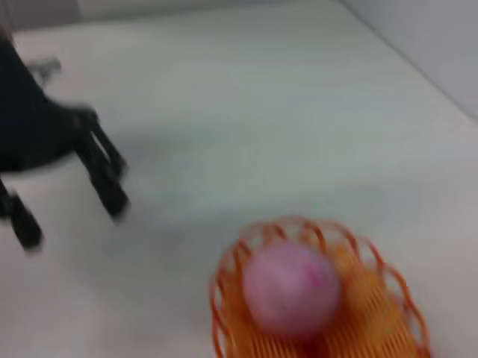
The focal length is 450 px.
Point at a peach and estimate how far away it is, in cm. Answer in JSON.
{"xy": [291, 291], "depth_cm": 27.3}
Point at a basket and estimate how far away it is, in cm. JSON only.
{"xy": [380, 312], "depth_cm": 29.6}
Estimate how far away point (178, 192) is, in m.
0.415
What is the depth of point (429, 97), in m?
0.530
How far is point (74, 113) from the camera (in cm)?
28.7
